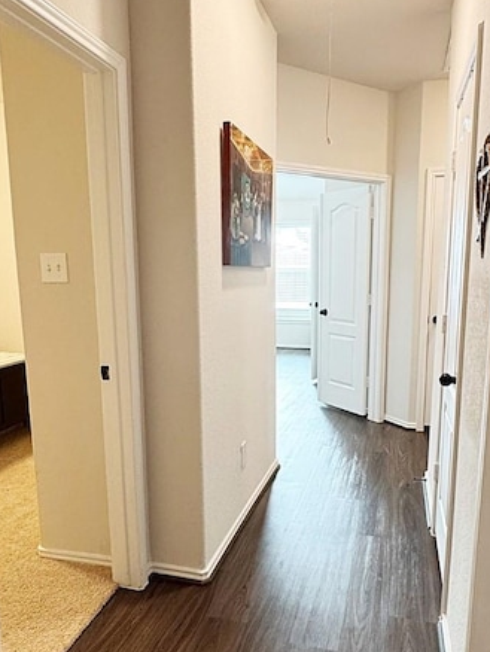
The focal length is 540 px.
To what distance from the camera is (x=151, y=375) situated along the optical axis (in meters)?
2.20

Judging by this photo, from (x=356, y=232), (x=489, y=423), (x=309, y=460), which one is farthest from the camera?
(x=356, y=232)

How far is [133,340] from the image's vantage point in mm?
2108

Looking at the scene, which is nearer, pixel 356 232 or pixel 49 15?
pixel 49 15

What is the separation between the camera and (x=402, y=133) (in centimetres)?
415

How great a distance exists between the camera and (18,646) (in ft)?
6.22

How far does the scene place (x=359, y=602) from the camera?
208 cm

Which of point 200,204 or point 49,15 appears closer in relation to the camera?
point 49,15

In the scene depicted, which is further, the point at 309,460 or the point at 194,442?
the point at 309,460

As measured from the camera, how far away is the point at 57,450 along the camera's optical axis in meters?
2.40

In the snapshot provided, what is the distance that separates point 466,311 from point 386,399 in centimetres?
282

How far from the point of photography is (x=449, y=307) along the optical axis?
246 cm

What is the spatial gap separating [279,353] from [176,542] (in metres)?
5.96

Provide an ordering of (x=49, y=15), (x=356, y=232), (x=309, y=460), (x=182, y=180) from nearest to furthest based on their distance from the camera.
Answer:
(x=49, y=15)
(x=182, y=180)
(x=309, y=460)
(x=356, y=232)

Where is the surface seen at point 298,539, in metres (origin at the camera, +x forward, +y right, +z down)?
(2.58, 0.27, 1.06)

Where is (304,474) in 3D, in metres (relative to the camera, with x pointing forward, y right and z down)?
(3.38, 0.39, 0.96)

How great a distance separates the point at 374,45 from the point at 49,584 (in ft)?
11.1

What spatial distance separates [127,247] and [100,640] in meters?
1.43

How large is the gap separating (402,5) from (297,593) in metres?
2.90

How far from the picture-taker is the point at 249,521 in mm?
2776

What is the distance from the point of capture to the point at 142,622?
6.57 ft

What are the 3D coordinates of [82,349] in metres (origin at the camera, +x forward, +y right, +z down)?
(2.32, -0.68, 0.11)

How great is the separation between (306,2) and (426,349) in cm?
253
